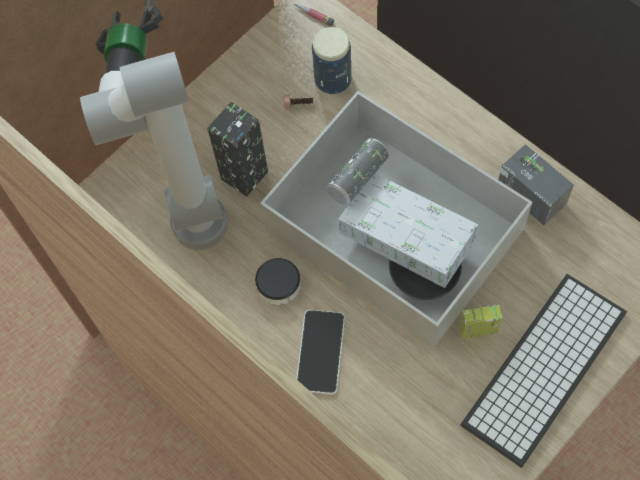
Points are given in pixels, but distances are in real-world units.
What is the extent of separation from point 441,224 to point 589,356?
359 millimetres

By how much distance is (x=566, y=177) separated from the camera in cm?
216.2

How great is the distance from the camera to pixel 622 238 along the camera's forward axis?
6.905ft

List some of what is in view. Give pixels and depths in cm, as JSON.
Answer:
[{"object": "can", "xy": [278, 281], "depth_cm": 206.0}]

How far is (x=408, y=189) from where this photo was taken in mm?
2162

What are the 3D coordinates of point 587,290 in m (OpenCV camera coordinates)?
(0.498, 0.094, 2.047)

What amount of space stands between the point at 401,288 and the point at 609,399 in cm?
113.4

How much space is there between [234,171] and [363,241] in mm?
281

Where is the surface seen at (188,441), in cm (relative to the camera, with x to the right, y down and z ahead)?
(-35.1, 53.8, 293.5)

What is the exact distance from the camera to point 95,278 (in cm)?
200.1

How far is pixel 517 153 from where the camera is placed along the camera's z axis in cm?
209.3

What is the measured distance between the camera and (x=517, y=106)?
8.690 feet

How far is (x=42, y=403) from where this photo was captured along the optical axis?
9.823 feet

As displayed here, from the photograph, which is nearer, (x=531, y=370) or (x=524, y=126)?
(x=531, y=370)

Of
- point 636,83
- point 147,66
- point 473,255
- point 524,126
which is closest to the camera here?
point 147,66

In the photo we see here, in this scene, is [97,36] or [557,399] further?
[97,36]

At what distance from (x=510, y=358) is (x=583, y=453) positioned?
100.3 cm

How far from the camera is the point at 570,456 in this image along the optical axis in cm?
287.8
